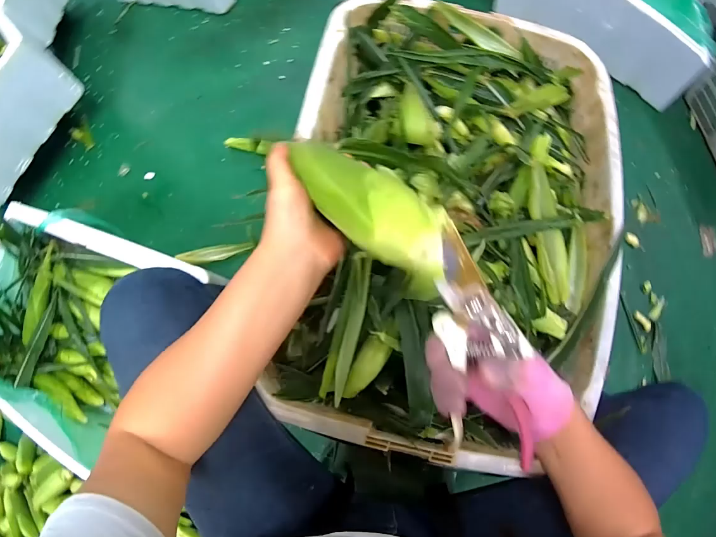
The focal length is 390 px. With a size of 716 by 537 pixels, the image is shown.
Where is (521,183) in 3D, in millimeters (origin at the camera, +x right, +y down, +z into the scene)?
(249, -124, 538)

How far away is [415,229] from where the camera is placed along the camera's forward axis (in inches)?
10.31

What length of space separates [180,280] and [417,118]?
1.319ft

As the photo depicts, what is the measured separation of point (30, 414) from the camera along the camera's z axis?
0.571m

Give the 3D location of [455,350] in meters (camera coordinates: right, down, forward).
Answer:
(0.077, 0.062, 0.291)

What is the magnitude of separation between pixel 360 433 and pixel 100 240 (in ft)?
1.789

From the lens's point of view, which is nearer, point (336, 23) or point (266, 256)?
point (266, 256)

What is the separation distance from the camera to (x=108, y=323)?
32.7 centimetres

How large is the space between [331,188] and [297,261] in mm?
66

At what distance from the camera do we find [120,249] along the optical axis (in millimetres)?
581

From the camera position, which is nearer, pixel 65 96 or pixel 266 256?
pixel 266 256

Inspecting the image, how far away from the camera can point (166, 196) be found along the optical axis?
0.929 m

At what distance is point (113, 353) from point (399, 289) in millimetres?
350

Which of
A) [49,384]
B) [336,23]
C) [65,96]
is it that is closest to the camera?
[336,23]

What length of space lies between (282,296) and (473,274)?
0.152 meters

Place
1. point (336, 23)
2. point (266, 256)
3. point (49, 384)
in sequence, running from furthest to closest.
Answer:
point (49, 384) > point (336, 23) > point (266, 256)

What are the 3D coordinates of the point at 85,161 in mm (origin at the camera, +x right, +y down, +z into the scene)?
(-832, -350, 965)

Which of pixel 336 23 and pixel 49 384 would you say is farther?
pixel 49 384

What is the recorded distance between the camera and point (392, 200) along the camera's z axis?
268mm

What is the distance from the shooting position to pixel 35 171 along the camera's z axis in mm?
973

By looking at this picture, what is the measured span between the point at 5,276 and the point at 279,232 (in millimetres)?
834

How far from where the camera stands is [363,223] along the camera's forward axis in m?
0.276

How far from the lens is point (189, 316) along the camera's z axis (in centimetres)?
34.5
